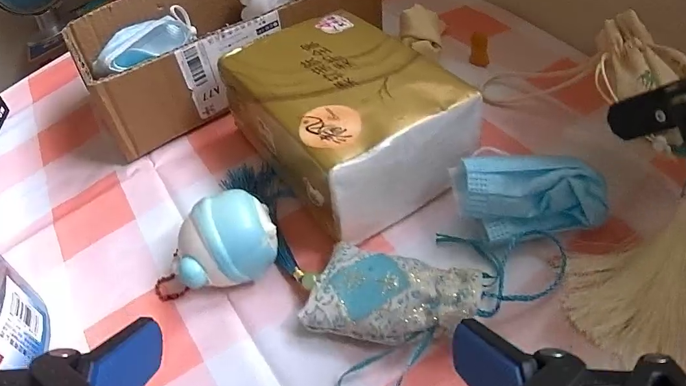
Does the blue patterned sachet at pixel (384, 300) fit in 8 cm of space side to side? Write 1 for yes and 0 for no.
1
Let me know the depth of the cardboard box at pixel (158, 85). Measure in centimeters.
Estimated at 29.4 cm.
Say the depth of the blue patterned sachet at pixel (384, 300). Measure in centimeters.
The camera is 20.1 cm from the blue patterned sachet at pixel (384, 300).
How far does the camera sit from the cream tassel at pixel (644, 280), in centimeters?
The depth is 20.1 cm.
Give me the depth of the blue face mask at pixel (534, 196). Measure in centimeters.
21.2 cm.
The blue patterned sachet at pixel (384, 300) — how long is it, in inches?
3.2 in, roughly.
